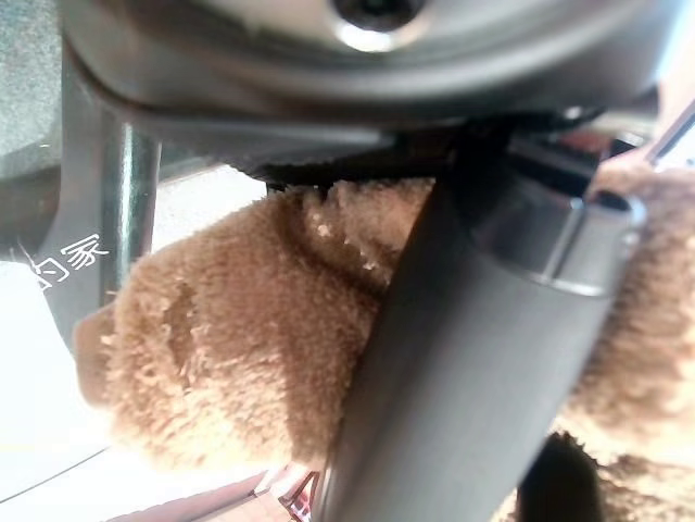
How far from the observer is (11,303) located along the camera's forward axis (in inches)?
9.14

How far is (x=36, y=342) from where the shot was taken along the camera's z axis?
0.849ft

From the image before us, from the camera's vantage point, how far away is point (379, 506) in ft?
0.24

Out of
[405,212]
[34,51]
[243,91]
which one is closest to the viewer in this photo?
[243,91]

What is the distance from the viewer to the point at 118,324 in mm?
75

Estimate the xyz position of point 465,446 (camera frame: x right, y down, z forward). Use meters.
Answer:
(0.021, 0.035, 0.067)

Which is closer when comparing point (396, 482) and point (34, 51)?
point (396, 482)

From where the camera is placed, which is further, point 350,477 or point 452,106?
point 350,477

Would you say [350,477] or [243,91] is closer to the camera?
[243,91]

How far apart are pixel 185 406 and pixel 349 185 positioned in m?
0.06

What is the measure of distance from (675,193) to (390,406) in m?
0.07

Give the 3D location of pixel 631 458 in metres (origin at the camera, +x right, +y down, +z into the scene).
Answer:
(0.063, 0.043, 0.077)

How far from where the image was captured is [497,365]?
62 millimetres

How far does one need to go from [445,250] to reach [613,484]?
0.07m

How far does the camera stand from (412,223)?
73mm

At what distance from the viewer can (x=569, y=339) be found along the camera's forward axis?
0.06 meters

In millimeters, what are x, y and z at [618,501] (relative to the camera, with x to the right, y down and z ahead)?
(61, 55, 78)

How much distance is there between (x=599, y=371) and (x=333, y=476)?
0.07 metres

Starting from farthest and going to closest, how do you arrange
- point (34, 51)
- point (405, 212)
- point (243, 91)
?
point (34, 51) → point (405, 212) → point (243, 91)

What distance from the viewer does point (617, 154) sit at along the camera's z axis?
64mm

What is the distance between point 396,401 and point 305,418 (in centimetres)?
2.6

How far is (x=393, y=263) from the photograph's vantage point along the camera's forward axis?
0.253 feet
